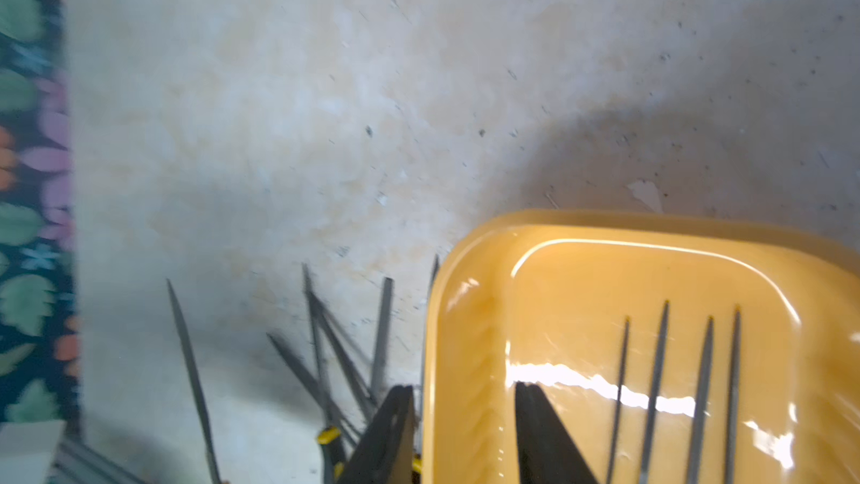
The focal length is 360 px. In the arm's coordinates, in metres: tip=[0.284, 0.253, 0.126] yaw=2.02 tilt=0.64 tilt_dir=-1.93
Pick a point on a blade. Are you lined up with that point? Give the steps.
Blade: pixel (177, 313)
Spot straight below the gripper: (551, 295)
Error right in the image ≈ -0.366 m
Error up in the image ≈ -0.063 m
Image right, in the arm's axes = (cos(yaw), sin(yaw)) = (cos(2.02), sin(2.02)) = (-0.434, 0.901)
Image up, in the arm's axes = (-sin(yaw), cos(yaw)) = (-0.901, -0.434)
Move = error right × image right + error up × image up = -0.366 × (-0.434, 0.901) + (-0.063) × (-0.901, -0.434) = (0.216, -0.302) m
Target = tip + move = (0.284, 0.253) + (0.216, -0.302) = (0.500, -0.049) m
Length of the move = √(0.216² + (-0.302)²) = 0.371 m
Lined up (within 0.02 m)? 0.371 ≥ 0.02, so no
